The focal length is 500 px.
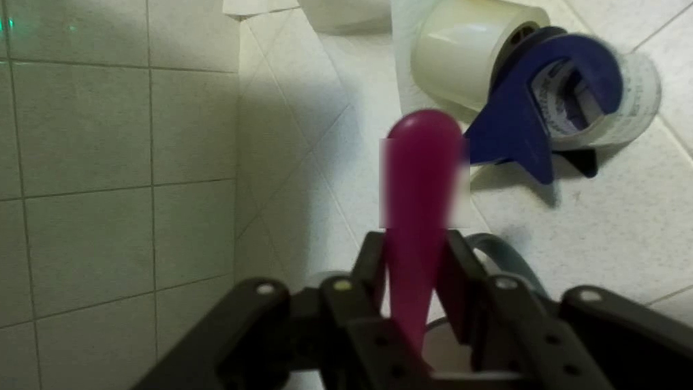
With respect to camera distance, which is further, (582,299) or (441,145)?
(441,145)

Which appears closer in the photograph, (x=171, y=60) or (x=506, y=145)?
(x=506, y=145)

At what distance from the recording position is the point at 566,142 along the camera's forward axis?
0.764 feet

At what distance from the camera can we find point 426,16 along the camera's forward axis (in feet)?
0.904

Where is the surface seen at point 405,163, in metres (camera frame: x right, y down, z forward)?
(0.018, -0.010, 0.155)

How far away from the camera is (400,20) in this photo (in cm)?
26.9

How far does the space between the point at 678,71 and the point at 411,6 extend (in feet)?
0.423

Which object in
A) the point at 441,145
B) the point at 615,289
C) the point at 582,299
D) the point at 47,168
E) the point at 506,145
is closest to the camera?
the point at 582,299

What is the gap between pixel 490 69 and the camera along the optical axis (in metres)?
0.254

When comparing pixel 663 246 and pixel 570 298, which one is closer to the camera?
pixel 570 298

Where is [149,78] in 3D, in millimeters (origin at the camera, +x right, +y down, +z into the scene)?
(-178, -105, 445)

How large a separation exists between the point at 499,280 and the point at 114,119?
0.390 metres

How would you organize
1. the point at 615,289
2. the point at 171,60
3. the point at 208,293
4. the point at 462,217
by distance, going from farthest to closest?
the point at 208,293
the point at 171,60
the point at 462,217
the point at 615,289

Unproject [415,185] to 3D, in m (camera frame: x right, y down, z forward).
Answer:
(0.021, -0.003, 0.158)

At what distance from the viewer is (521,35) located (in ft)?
0.865

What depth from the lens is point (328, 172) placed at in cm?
42.4

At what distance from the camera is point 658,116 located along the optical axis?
0.823ft

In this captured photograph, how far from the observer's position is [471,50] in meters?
0.260

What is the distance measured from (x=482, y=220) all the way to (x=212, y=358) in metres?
0.254

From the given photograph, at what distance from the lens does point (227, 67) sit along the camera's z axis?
0.499m

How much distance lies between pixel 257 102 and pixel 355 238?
0.584 ft

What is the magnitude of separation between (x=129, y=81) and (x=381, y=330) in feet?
1.336

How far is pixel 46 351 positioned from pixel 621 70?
0.475 metres
